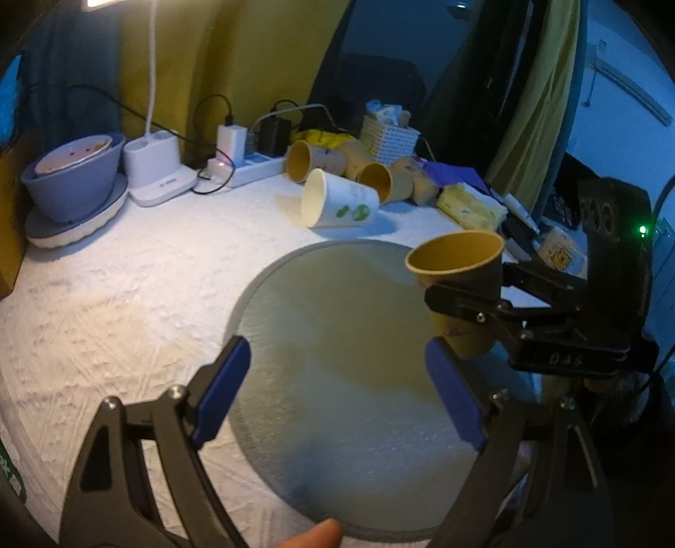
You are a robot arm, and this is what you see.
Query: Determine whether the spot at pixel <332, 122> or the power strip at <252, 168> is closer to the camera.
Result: power strip at <252, 168>
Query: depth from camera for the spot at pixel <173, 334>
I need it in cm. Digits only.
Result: 16.8
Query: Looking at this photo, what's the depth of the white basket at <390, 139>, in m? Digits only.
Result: 0.474
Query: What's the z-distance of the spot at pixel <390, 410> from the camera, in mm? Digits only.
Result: 167
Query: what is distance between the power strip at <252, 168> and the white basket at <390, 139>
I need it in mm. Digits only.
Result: 285
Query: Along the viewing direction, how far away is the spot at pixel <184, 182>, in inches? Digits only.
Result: 12.2
